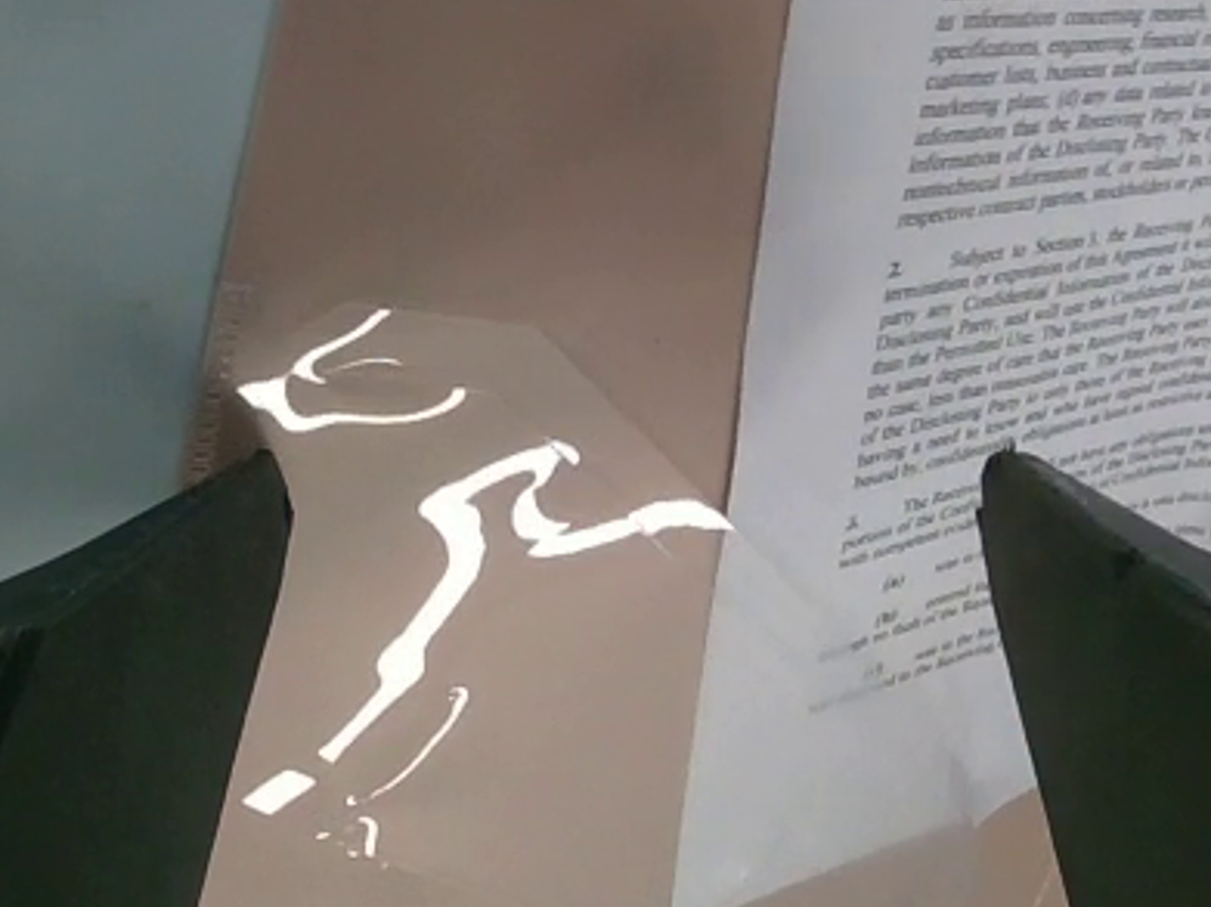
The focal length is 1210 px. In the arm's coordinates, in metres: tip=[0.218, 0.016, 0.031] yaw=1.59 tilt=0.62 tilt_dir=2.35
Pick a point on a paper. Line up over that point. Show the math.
Paper: pixel (1197, 184)
Going straight down, the gripper lands at: (556, 412)
Offset right in the picture ≈ 0.118 m
Offset up in the picture ≈ 0.013 m
Picture right, in the arm's axes = (cos(yaw), sin(yaw)) = (cos(1.59), sin(1.59)) = (-0.019, 1.000)
Picture up, in the arm's axes = (-sin(yaw), cos(yaw)) = (-1.000, -0.019)
Move = offset right · picture right + offset up · picture up = 0.118 · (-0.019, 1.000) + 0.013 · (-1.000, -0.019) = (-0.015, 0.118) m
Goal = tip + move = (0.218, 0.016) + (-0.015, 0.118) = (0.203, 0.134) m
Distance to move = √((-0.015)² + 0.118²) = 0.119 m
Lined up before the move (within 0.02 m)? 0.119 ≥ 0.02, so no
